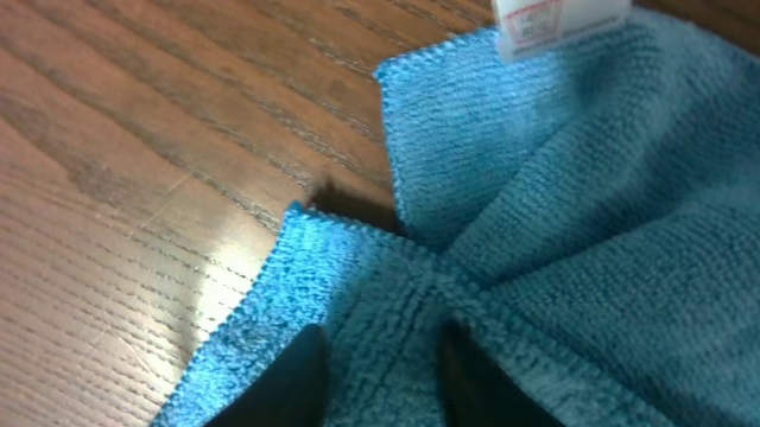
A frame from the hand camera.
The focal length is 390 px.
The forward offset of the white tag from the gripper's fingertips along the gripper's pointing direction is 3 cm.
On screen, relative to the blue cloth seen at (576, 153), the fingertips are lower.
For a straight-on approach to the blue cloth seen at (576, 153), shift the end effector 5 cm to the right and 5 cm up.
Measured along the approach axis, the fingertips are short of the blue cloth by 2 cm.
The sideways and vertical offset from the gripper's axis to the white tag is 4 cm to the right and 7 cm up.
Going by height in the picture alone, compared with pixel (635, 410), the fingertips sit higher.
